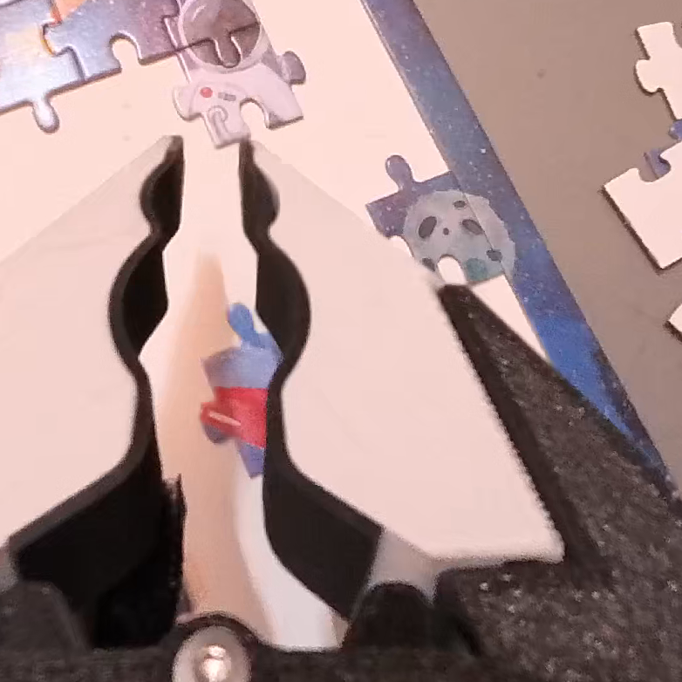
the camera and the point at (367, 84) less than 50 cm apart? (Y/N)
Y
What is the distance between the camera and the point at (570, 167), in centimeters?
21.1 cm
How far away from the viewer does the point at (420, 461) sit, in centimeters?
7.7 cm
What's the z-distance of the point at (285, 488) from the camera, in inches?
3.1 in
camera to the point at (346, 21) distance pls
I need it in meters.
0.200 m
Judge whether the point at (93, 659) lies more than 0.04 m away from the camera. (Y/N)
Y
